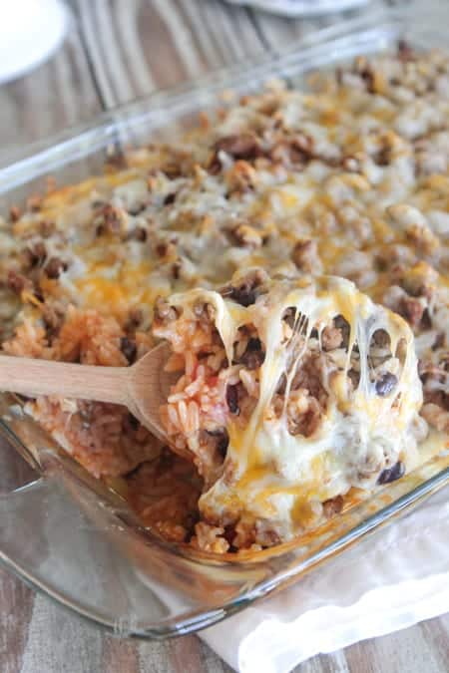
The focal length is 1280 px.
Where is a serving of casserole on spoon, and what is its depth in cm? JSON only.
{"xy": [288, 399], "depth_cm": 39.8}
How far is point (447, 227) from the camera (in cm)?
48.1
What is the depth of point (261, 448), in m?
0.396
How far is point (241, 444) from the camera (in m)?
0.398
